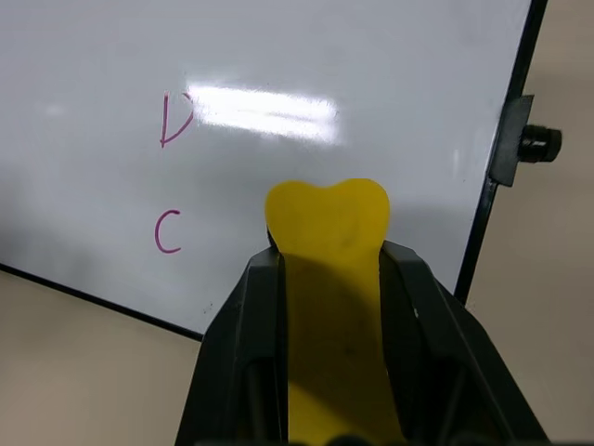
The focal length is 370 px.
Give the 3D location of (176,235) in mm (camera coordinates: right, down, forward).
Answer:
(-63, 7, 198)

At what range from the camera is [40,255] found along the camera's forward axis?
0.229 metres

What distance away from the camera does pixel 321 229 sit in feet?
0.303

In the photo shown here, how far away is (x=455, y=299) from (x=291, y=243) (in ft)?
0.129

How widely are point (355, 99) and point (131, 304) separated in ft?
0.550

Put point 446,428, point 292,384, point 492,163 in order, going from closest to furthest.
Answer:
point 446,428, point 292,384, point 492,163

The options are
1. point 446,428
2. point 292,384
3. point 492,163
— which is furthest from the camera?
point 492,163

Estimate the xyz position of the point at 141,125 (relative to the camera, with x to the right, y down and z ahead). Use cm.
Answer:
(-8.1, -5.2, 19.5)

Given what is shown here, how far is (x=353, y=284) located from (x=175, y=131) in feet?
0.455

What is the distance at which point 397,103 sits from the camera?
0.158 metres

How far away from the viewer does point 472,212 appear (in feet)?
0.492

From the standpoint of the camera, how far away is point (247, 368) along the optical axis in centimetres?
6.1

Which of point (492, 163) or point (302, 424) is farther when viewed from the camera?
point (492, 163)

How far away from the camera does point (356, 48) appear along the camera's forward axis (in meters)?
0.160

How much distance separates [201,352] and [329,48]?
144 mm

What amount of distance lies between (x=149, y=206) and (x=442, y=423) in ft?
0.580

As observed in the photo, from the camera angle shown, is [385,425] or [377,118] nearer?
[385,425]

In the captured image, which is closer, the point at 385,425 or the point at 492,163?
the point at 385,425

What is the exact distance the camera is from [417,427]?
0.069m

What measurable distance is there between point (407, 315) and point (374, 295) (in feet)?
0.066

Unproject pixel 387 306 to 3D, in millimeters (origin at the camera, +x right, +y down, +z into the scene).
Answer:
(22, 19, 86)

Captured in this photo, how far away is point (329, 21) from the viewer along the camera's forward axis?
161 mm

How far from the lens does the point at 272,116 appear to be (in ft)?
0.570
